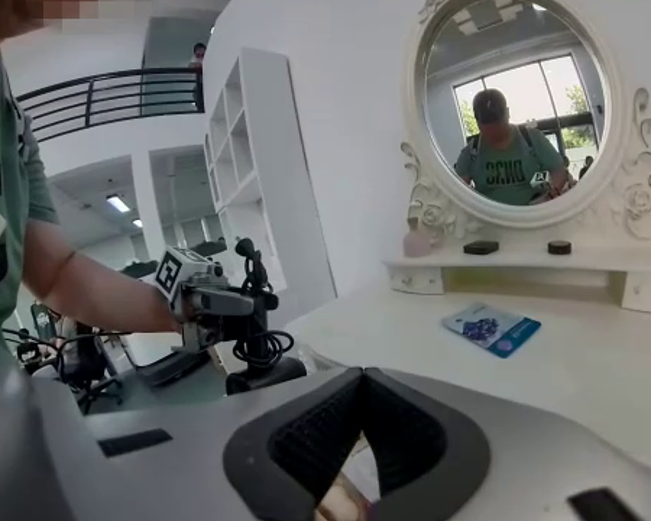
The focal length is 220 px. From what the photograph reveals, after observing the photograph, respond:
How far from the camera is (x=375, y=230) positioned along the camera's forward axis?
77.4 centimetres

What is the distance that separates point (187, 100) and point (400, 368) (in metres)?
4.021

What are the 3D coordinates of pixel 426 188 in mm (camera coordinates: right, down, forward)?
(272, -201, 546)

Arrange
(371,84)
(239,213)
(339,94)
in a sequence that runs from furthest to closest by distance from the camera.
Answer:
(239,213) > (339,94) > (371,84)

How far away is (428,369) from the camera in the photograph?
0.273 metres

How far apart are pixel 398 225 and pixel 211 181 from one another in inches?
59.86

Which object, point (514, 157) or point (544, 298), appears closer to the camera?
point (544, 298)

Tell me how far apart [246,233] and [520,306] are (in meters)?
1.578

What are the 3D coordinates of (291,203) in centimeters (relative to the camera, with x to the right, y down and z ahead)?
(-15.3, -25.3, 96.5)

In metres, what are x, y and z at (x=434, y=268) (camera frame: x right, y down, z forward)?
(0.259, 0.018, 0.479)

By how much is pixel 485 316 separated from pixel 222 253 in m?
2.188

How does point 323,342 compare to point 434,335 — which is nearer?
point 434,335

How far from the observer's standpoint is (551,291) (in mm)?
315

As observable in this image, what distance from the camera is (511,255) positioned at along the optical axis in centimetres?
36.9

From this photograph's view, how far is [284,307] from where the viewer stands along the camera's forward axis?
37.91 inches

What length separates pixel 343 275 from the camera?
1018 millimetres

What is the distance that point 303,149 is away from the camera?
38.95 inches

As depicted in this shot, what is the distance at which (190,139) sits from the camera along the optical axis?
8.273 feet

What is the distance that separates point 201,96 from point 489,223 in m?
3.781

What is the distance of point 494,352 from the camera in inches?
9.74

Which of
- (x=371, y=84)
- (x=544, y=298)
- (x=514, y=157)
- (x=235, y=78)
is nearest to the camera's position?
(x=544, y=298)

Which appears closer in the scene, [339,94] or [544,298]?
[544,298]

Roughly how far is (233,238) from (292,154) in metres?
0.824
